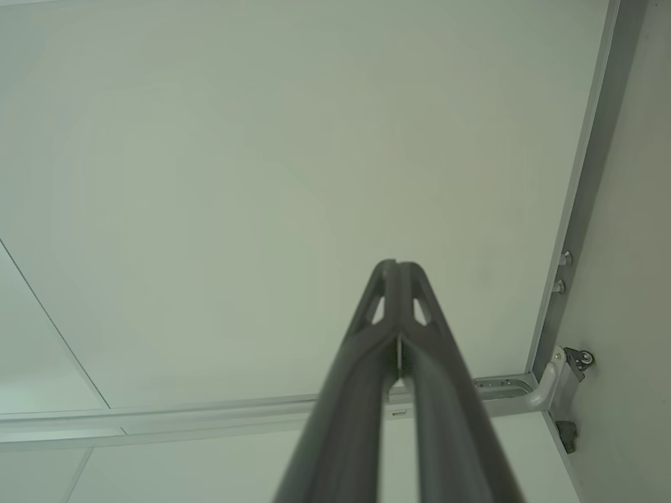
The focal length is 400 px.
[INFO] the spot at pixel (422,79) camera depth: 26.4 in
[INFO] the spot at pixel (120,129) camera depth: 29.4 in
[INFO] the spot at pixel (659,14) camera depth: 22.1 in
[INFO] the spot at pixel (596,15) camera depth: 23.4 in
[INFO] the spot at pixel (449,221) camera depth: 32.4 in
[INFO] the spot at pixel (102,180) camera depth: 31.6 in
